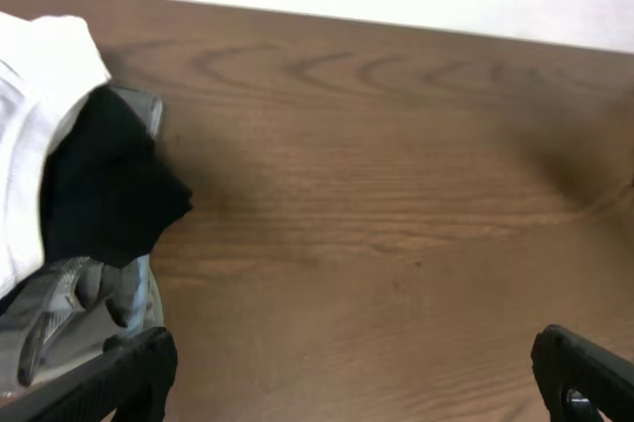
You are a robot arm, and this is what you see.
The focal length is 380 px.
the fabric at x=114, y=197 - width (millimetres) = 112
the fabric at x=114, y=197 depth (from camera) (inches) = 10.1
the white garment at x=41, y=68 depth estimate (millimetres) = 248
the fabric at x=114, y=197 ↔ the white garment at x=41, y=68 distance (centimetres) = 9.5
